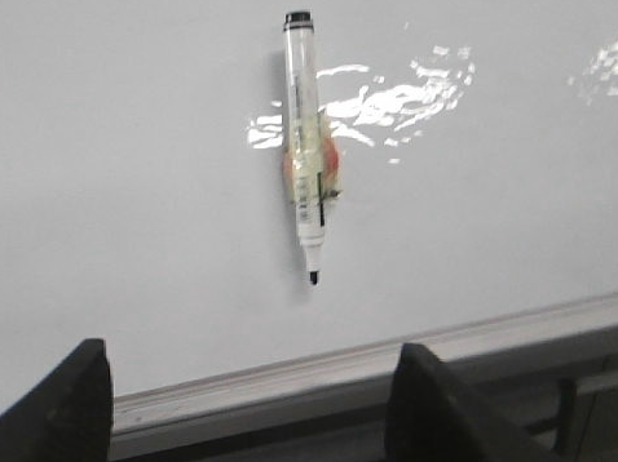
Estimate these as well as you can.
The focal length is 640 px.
1. Planning a pinch grasp: is the marker narrower than the 0.03 m finger gap? True or false?
True.
2. Okay, and how long is the marker?
0.139 m.
